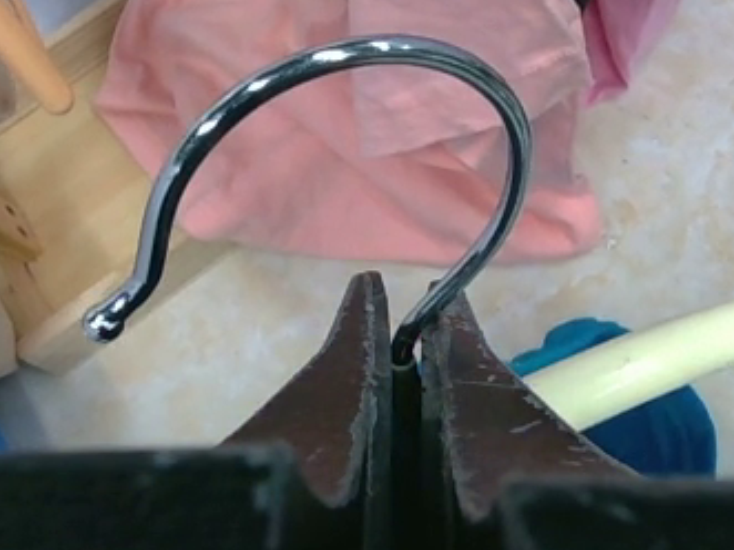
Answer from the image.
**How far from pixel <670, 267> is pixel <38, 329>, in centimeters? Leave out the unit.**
43.5

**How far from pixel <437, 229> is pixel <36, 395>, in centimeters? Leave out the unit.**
32.1

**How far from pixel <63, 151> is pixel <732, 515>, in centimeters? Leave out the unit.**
74.4

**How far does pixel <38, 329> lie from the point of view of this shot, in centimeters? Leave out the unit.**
61.6

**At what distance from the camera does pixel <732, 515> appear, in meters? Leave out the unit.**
0.033

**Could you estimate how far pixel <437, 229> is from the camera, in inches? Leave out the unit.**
23.6

